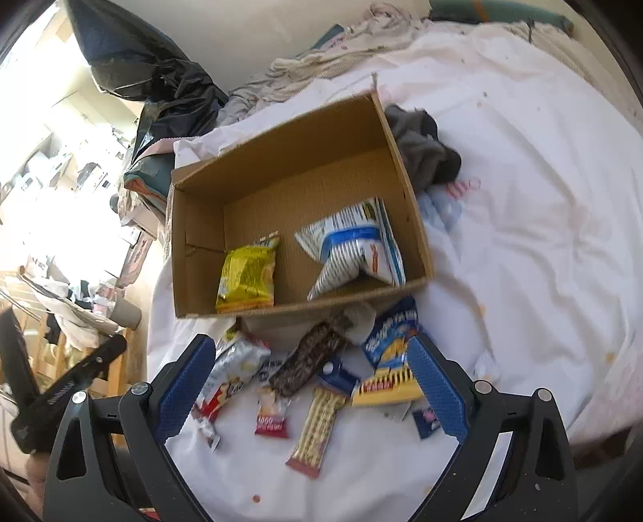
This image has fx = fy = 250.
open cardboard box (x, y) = (418, 225)
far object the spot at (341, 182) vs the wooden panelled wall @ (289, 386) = Not in the image
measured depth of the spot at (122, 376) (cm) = 99.0
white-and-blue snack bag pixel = (353, 249)
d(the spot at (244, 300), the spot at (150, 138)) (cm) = 65.7
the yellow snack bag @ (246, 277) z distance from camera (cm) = 28.4
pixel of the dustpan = Not in the image
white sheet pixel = (523, 261)
